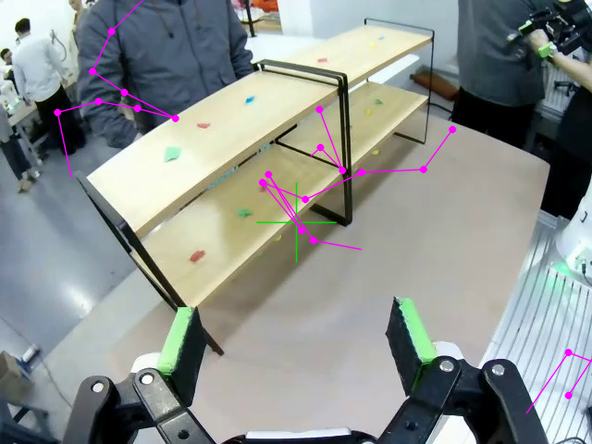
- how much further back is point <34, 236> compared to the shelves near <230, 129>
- About 171.5 cm.
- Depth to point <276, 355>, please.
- About 58.2 cm.
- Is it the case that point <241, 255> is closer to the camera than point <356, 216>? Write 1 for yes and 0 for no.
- 1
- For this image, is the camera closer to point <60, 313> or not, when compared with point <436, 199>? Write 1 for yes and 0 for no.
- 0
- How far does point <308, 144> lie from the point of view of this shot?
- About 73.4 cm.
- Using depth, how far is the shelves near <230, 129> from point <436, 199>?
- About 55.6 cm.
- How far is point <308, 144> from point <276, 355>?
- About 44.9 cm.
